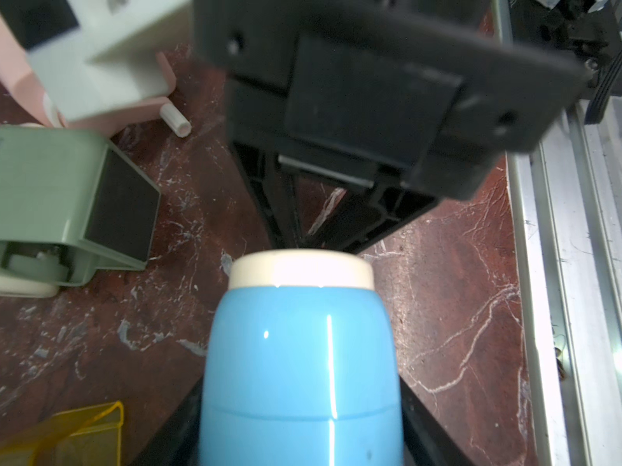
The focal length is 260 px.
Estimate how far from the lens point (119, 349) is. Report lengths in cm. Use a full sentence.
The range from the camera to point (119, 349) is 13.6 centimeters.
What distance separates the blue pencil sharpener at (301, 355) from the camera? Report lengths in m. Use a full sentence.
Relative to the camera, the blue pencil sharpener at (301, 355) sits at a depth of 0.058 meters.
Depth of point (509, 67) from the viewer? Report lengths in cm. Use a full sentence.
Looking through the camera, point (509, 67) is about 4.3 centimeters away.
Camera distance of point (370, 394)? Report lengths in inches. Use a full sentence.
From the lens, point (370, 394) is about 2.4 inches away.
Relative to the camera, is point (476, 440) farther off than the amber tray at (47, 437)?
Yes.
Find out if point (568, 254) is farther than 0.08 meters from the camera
Yes.
